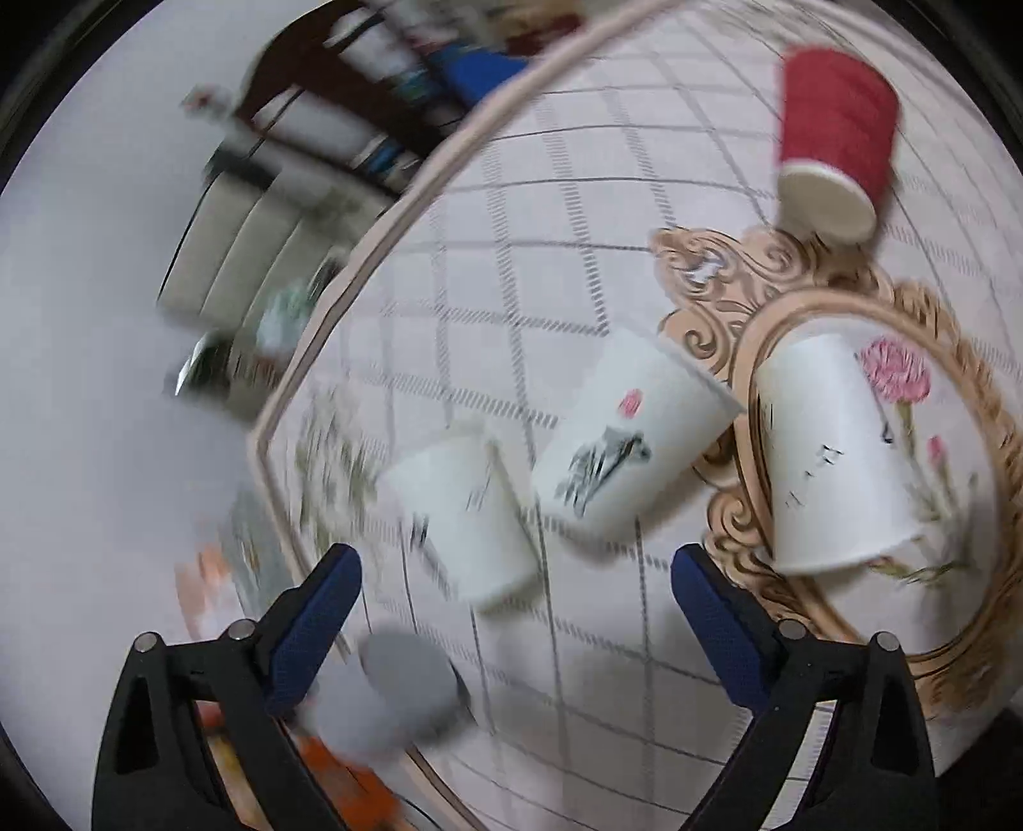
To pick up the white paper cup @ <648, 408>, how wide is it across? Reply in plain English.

About 0.058 m, judging by the image.

